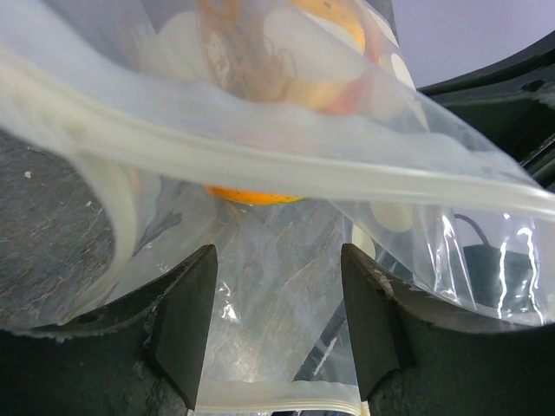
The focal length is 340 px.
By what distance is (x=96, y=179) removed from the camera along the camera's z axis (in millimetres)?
155

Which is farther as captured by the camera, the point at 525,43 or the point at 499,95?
the point at 525,43

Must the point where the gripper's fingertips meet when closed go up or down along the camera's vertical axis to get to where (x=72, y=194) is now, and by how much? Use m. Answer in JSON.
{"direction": "up", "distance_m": 0.025}

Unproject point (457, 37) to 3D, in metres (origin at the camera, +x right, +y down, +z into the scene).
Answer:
(0.281, -0.273, 0.538)

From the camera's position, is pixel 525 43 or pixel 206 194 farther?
pixel 525 43

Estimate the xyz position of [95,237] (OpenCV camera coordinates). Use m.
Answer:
(-0.086, 0.014, 0.155)

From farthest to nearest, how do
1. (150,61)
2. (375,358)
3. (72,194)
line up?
1. (150,61)
2. (72,194)
3. (375,358)

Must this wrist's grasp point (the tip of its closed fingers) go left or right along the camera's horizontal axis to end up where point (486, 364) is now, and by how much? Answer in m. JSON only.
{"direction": "right", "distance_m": 0.032}

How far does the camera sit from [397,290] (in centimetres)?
9.3

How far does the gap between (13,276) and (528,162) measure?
0.252 metres

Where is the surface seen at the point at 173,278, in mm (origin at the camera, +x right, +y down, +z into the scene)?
(-33, 22, 103)

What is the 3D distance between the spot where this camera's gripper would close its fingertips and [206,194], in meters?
0.081

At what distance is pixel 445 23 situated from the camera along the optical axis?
0.538m

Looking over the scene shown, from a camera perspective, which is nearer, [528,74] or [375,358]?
[375,358]

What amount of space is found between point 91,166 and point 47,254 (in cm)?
4.2

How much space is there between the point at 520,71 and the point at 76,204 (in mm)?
235

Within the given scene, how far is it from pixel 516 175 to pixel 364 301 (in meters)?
0.145

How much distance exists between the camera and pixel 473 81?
193 millimetres

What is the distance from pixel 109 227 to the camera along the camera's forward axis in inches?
6.32

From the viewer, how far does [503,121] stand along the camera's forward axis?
17.9 centimetres

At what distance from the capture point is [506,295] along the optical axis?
350 millimetres

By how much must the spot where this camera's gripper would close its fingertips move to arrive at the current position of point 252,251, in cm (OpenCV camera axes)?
(-1.9, 1.3, 9.3)

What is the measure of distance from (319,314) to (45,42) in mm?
277

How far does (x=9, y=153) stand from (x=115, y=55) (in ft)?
0.216

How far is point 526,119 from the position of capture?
0.173 metres

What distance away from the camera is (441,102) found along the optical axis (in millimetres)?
188

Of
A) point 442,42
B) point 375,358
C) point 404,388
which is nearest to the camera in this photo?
point 404,388
